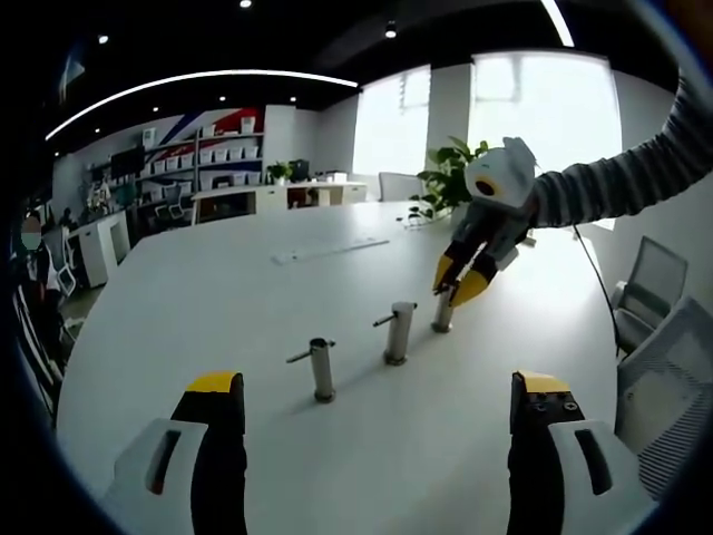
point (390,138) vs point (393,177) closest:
Point (393,177).
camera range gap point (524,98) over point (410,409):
1.484 metres.
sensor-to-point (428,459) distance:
0.131 metres.
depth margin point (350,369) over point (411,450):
0.079 metres.
